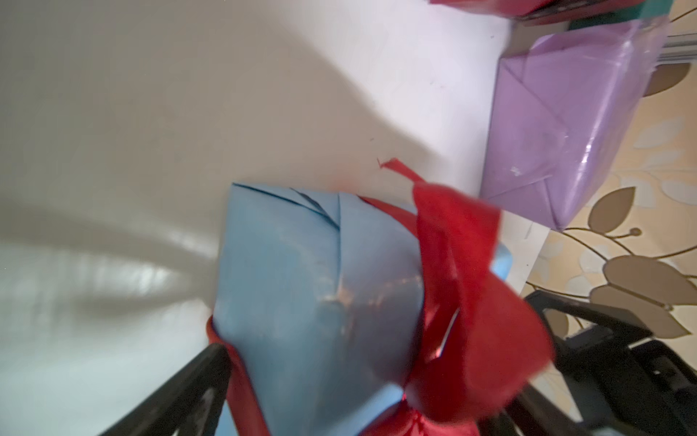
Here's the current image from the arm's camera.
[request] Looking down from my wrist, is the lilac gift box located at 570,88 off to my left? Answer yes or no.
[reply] No
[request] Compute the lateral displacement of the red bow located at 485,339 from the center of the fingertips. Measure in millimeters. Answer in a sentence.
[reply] The lateral shift required before the jaws line up with the red bow located at 485,339 is 40 millimeters to the right.
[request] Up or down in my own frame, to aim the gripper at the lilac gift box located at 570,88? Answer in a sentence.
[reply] In the gripper frame, pointing straight at the lilac gift box located at 570,88 requires the gripper to move up.
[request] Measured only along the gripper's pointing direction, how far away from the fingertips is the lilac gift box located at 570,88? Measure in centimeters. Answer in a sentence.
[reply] The lilac gift box located at 570,88 lies ahead of the gripper tips, along the gripper axis, by 13.0 centimeters.
